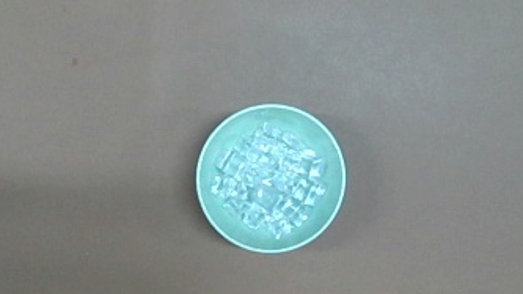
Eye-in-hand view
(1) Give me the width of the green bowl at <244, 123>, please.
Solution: 13.8 cm
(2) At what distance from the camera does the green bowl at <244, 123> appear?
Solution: 57.3 cm
